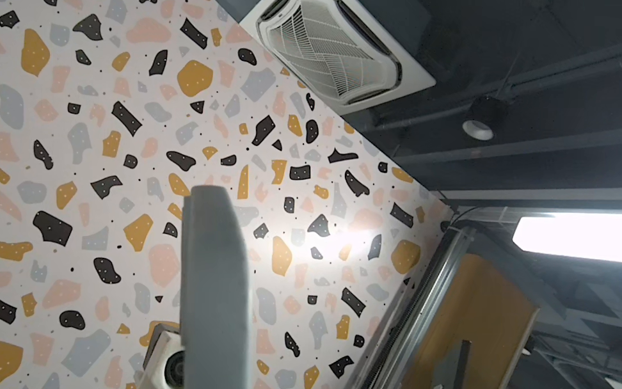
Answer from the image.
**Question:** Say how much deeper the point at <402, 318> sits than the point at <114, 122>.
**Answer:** 20.6 cm

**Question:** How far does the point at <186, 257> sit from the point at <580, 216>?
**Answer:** 75.6 cm

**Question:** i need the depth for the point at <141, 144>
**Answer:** 63.9 cm

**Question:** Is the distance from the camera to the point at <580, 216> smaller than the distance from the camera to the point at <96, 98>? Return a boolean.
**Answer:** False

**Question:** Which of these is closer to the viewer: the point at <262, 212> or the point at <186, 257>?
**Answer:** The point at <186, 257>

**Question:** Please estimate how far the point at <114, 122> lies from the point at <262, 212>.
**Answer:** 28.7 cm

